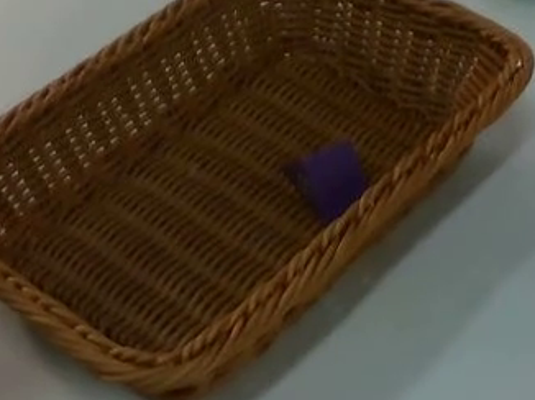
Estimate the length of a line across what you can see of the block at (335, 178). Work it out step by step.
True span ≈ 3.4 cm
Opposite edges: (303, 196), (361, 165)
Span in the image = √((361 − 303)² + (196 − 165)²) = 66 px
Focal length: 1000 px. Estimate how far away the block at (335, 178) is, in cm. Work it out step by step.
Distance from the camera = focal length × true span ÷ span in the image = 1000 × 3.4 ÷ 66 = 51.5 cm
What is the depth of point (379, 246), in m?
0.529
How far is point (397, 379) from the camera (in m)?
0.472
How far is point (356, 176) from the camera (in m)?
0.522
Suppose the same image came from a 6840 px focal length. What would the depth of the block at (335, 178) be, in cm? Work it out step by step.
Distance from the camera = focal length × true span ÷ span in the image = 6840 × 3.4 ÷ 66 = 352.4 cm
